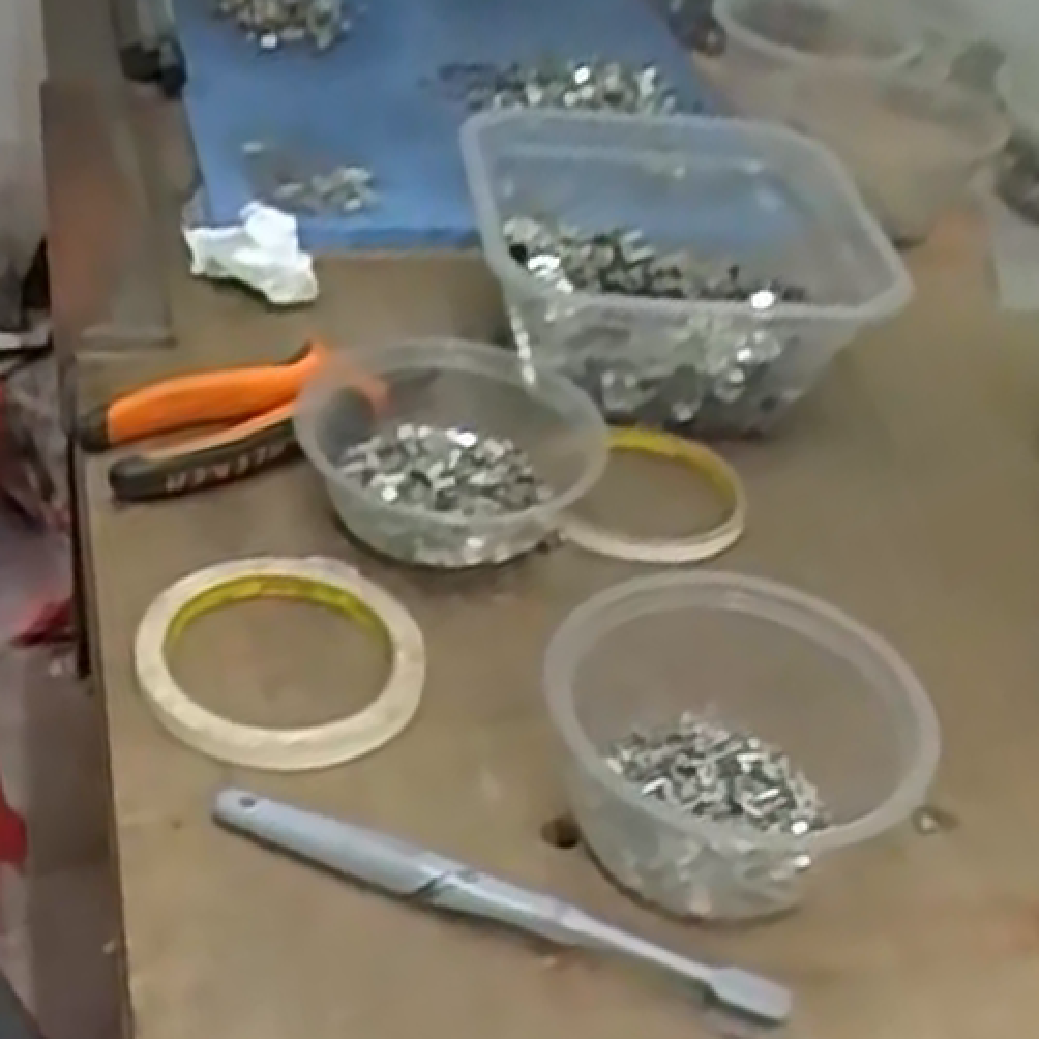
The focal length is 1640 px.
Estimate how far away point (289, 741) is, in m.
0.56
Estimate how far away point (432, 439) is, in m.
0.61
